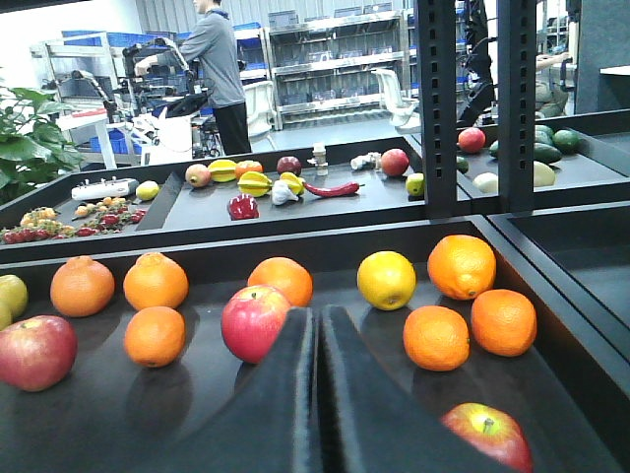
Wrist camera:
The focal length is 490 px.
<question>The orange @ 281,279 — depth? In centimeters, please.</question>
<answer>Approximately 68.4 cm.</answer>
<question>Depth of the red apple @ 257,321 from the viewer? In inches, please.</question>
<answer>Around 23.0 in.</answer>
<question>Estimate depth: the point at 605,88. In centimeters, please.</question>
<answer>293.2 cm or so.</answer>
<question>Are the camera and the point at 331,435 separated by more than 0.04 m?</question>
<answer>Yes.</answer>
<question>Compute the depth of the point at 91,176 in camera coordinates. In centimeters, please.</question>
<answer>The depth is 166.4 cm.</answer>
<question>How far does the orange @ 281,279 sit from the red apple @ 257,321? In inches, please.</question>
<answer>Roughly 4.3 in.</answer>
